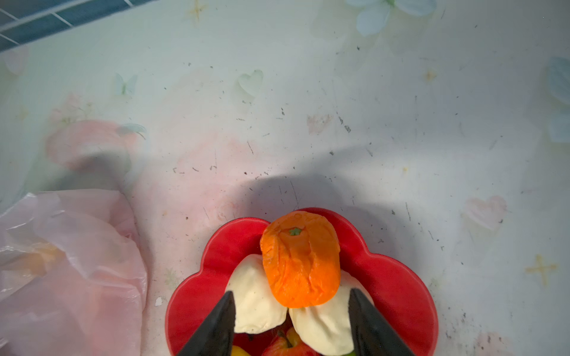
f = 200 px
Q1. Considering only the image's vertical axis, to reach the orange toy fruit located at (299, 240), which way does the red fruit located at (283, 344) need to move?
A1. up

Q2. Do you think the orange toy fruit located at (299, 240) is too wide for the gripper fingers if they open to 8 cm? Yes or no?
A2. No

